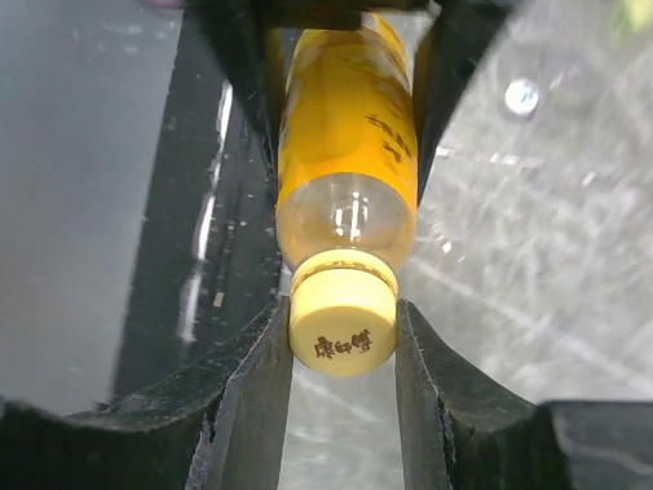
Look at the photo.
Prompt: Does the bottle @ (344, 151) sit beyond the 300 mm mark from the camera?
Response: no

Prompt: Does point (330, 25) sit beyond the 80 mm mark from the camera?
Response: yes

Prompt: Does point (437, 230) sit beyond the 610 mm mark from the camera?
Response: no

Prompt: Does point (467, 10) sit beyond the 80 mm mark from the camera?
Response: yes

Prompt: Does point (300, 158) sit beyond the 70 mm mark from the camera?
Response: yes

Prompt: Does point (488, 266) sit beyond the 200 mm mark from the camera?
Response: yes

